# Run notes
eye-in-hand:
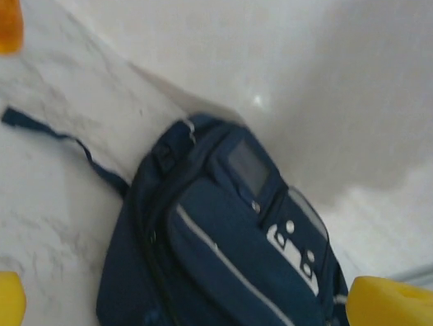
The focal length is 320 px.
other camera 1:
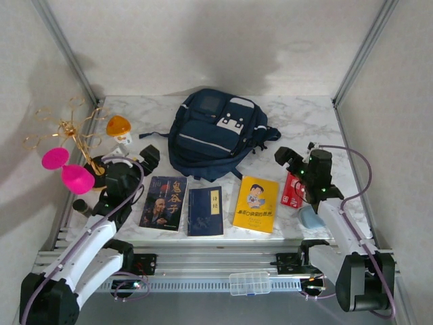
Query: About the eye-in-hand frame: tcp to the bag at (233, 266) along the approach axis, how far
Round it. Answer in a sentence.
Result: In the gripper's forward direction, the gap from the tips to the bag at (233, 266) measures 19 cm.
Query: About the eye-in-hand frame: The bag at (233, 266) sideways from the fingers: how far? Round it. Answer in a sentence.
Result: Centering the tool tip on the bag at (233, 266) calls for a sideways translation of 5 cm right.
